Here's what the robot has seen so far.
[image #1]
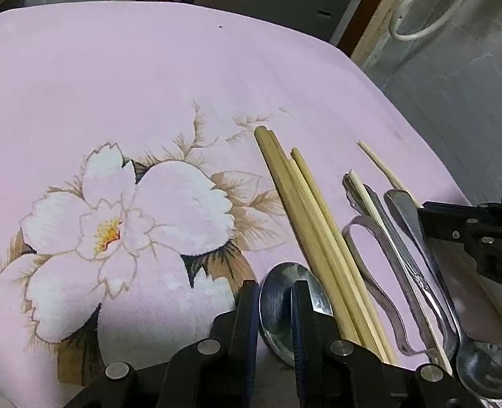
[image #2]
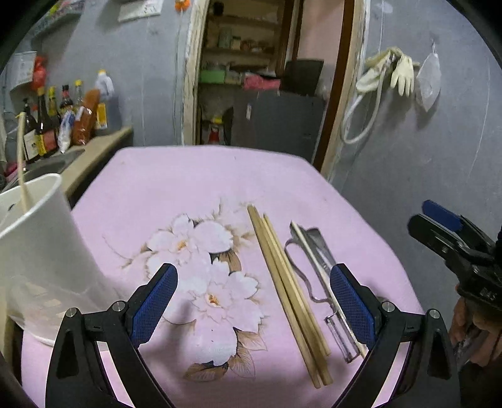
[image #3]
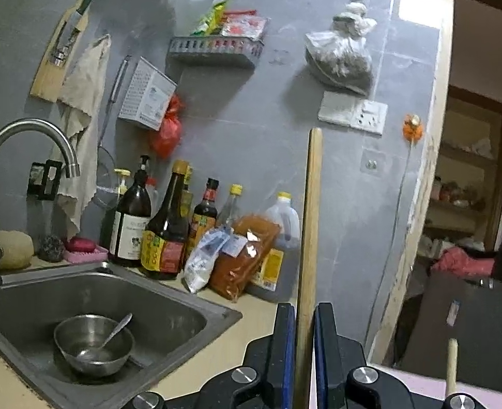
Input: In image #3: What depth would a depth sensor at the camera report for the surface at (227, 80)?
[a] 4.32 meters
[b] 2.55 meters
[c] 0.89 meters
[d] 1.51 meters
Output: c
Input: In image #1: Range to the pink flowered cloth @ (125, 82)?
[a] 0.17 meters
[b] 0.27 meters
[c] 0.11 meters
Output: a
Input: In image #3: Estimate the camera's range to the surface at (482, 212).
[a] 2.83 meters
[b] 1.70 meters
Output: b
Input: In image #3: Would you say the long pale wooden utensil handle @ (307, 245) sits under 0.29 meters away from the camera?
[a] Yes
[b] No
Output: a
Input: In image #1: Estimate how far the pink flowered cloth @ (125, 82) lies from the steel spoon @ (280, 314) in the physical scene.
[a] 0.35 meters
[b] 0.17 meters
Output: b
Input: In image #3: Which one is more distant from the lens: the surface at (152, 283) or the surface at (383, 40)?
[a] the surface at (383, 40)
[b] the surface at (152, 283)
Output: a
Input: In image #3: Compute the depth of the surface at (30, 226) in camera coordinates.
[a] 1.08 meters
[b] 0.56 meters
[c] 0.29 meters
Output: b
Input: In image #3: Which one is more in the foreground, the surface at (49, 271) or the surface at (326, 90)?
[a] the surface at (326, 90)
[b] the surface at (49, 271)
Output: b
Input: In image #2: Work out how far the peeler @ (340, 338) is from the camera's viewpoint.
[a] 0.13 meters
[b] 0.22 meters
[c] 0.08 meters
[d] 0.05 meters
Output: a
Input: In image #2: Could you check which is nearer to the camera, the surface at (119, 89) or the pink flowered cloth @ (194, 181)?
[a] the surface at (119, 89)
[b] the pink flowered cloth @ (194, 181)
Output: b
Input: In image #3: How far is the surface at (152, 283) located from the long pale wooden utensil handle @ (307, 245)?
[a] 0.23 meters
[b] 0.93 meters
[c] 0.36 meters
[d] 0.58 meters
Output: d
